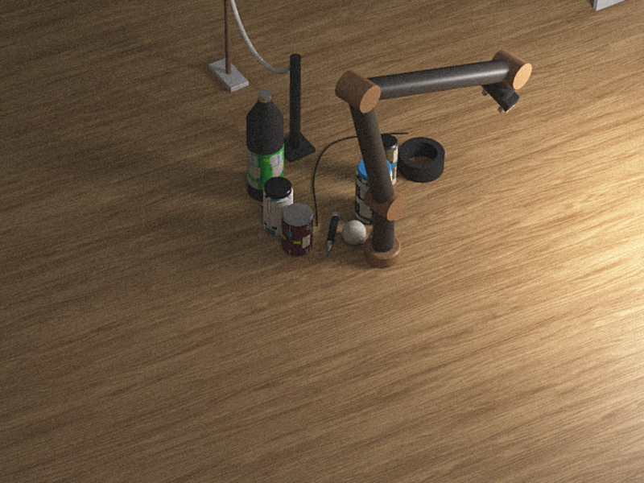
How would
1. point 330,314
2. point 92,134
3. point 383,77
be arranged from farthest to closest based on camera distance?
point 92,134
point 330,314
point 383,77

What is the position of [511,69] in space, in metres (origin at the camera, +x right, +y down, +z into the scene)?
(0.422, -0.383, 4.534)

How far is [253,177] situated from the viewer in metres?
4.848

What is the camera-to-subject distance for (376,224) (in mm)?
4679

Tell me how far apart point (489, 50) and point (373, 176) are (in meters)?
0.906

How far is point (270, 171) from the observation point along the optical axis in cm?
482.4

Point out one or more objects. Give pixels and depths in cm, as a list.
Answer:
- can [297,229]: 470.1 cm
- marker [332,231]: 480.3 cm

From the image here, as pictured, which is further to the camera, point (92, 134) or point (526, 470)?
point (92, 134)

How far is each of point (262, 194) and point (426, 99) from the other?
1.818ft

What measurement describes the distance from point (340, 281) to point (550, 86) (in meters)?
0.873

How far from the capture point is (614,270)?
15.594 feet

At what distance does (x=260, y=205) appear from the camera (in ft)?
15.957

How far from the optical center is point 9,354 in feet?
14.919

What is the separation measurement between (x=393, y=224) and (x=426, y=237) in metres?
0.163

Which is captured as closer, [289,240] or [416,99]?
[289,240]

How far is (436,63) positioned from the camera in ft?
17.242

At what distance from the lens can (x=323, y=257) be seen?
187.79 inches

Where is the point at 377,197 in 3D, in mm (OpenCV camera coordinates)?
(126, -99, 4595)
